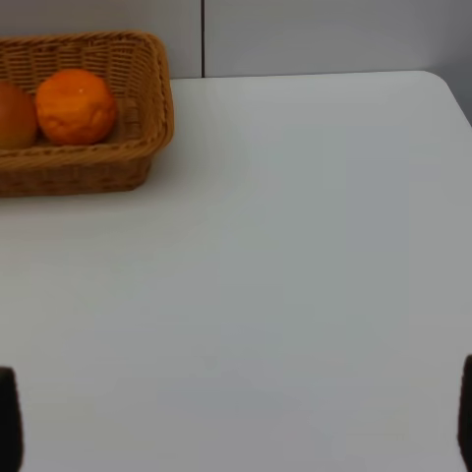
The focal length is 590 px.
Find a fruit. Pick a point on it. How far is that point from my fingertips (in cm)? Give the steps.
Where the fingertips would meet: pixel (243, 392), depth ≈ 12.0 cm
Fruit: pixel (77, 108), depth ≈ 51.4 cm
Ahead = object depth - fingertip depth = 51.4 - 12.0 = 39.4 cm
Right of the fingertips ≈ -12.8 cm
Down from the fingertips ≈ -14.5 cm
Straight-line distance = √(ahead² + right² + down²) = √(39.4² + (-12.8)² + (-14.5)²) = 43.9 cm
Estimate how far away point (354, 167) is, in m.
0.552
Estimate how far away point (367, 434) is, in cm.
38.1
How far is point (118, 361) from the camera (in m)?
0.417
